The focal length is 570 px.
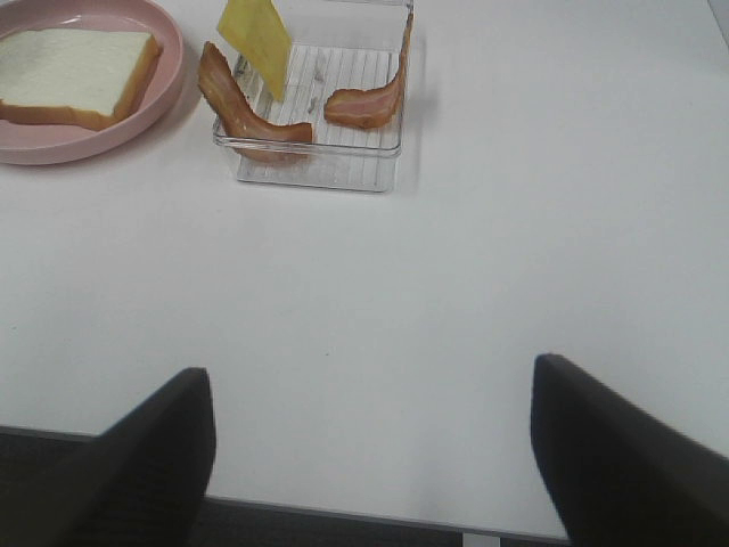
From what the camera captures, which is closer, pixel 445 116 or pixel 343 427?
pixel 343 427

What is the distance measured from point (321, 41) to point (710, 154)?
342mm

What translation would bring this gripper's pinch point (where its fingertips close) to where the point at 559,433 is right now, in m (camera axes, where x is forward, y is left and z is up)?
(-0.016, -0.035, -0.002)

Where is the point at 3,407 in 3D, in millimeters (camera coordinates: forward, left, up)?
(335, 210, -90)

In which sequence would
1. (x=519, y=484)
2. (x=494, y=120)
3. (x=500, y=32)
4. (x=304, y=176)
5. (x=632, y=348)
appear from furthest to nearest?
(x=500, y=32) → (x=494, y=120) → (x=304, y=176) → (x=632, y=348) → (x=519, y=484)

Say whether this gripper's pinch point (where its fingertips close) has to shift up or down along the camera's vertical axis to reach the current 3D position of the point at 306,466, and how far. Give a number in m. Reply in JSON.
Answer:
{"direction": "down", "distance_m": 0.087}

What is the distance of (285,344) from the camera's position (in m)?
0.358

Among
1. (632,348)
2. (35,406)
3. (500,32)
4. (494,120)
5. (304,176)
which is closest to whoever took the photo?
(35,406)

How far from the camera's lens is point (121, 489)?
0.077 metres

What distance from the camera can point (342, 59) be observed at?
516 millimetres

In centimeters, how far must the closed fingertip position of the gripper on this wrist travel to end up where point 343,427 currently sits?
22.0

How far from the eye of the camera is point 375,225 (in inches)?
16.20

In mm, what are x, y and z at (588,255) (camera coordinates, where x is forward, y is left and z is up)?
(398, -156, -2)

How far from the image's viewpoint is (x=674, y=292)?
0.382 metres

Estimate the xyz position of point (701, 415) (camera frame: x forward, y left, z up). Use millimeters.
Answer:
(336, -197, -95)

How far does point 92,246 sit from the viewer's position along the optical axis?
398 millimetres

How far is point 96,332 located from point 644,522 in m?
0.352

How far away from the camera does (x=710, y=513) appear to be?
2.49 inches

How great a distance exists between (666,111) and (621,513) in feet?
1.573

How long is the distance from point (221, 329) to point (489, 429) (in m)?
0.174

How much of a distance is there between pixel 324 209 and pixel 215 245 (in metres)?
0.082

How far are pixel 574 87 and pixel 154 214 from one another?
0.363m

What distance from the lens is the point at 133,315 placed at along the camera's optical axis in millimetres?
369

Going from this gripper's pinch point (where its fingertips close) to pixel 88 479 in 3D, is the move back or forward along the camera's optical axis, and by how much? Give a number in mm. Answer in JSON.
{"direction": "back", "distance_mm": 44}

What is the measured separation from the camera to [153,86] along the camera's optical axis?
19.05 inches

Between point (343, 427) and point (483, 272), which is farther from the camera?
point (483, 272)
